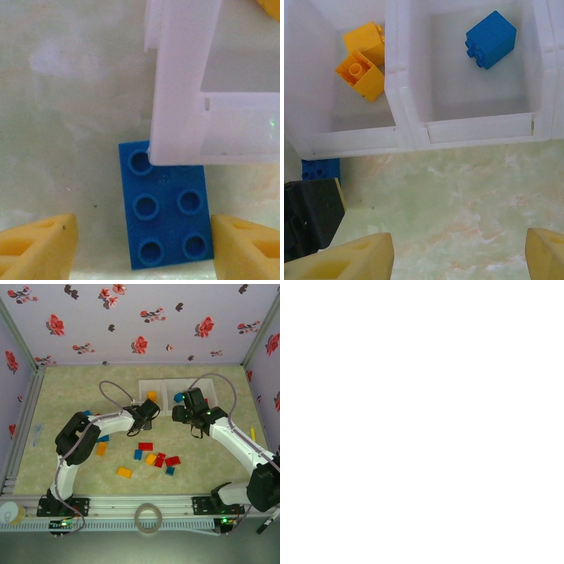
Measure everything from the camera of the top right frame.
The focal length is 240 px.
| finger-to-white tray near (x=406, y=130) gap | 139 mm |
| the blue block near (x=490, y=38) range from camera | 235 mm |
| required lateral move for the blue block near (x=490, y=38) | Right |
